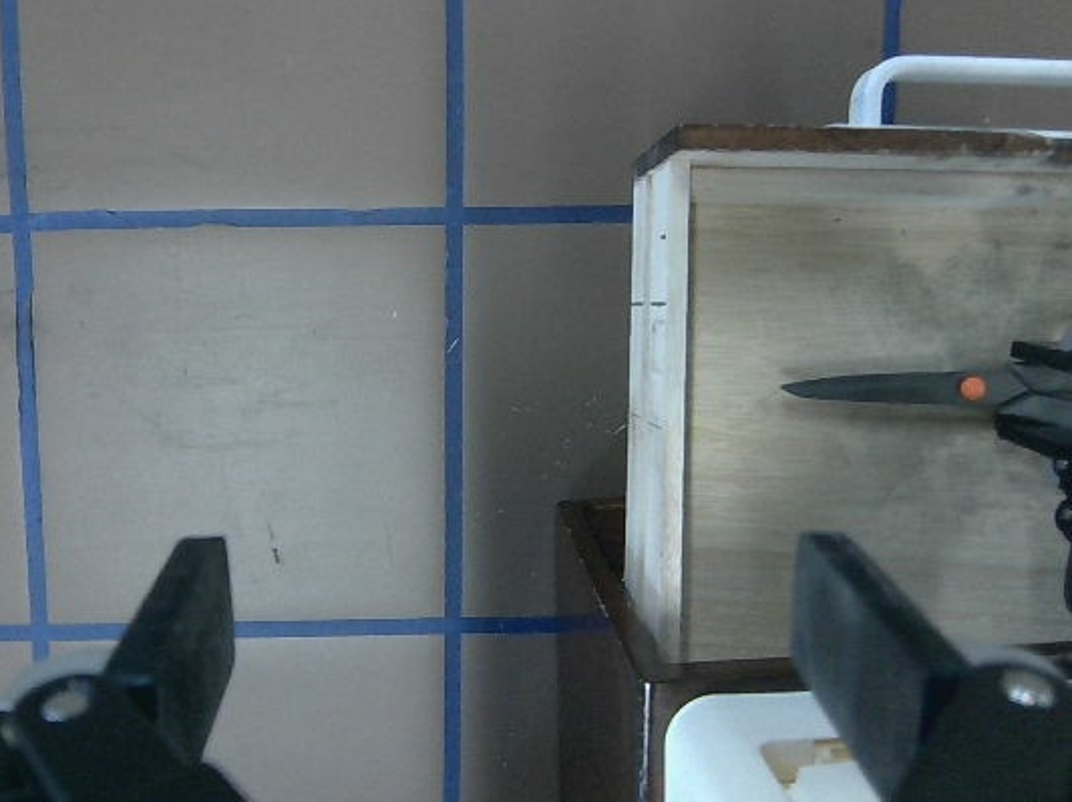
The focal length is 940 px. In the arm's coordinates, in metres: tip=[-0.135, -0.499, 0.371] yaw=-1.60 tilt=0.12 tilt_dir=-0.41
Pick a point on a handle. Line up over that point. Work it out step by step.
Handle: pixel (940, 69)
Going straight down, the gripper lands at: (450, 324)
Offset right in the picture ≈ 0.194 m
Offset up in the picture ≈ 0.116 m
Picture right, in the arm's axes = (cos(yaw), sin(yaw)) = (cos(-1.60), sin(-1.60)) = (-0.029, -1.000)
Picture up, in the arm's axes = (-sin(yaw), cos(yaw)) = (1.000, -0.029)
Move = offset right * picture right + offset up * picture up = 0.194 * (-0.029, -1.000) + 0.116 * (1.000, -0.029) = (0.110, -0.197) m
New position = tip + move = (-0.135, -0.499) + (0.110, -0.197) = (-0.025, -0.696) m
Distance to move = sqrt(0.110^2 + (-0.197)^2) = 0.226 m
Lined up before the move (within 0.02 m)? 0.226 >= 0.02, so no
